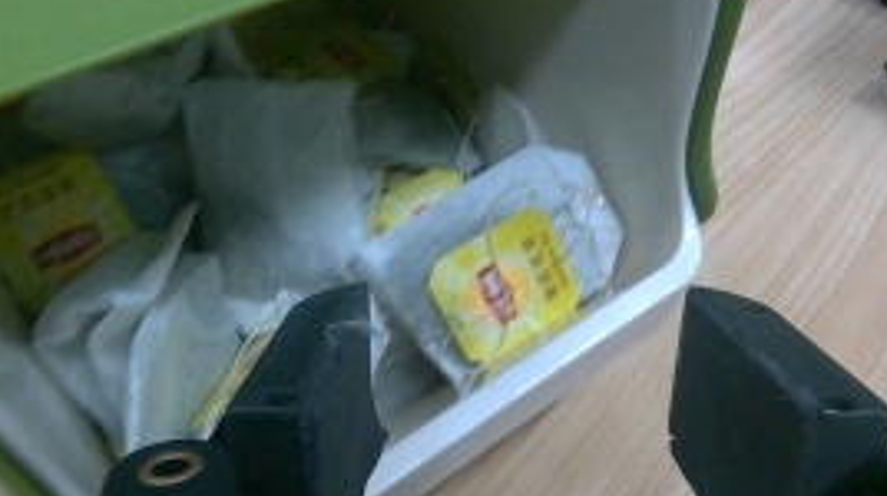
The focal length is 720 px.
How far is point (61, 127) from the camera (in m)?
0.150
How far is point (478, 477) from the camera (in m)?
0.194
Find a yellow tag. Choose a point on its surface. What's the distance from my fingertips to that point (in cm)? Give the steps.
Where the fingertips would meet: pixel (521, 368), depth ≈ 11.4 cm
Yellow tag: pixel (504, 292), depth ≈ 16.5 cm
Forward = object depth - fingertip depth = 16.5 - 11.4 = 5.1 cm
Right of the fingertips ≈ 0.1 cm
Down from the fingertips ≈ -1.4 cm
Total distance = sqrt(forward^2 + right^2 + down^2) = sqrt(5.1^2 + 0.1^2 + (-1.4)^2) = 5.3 cm
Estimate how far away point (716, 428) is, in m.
0.093
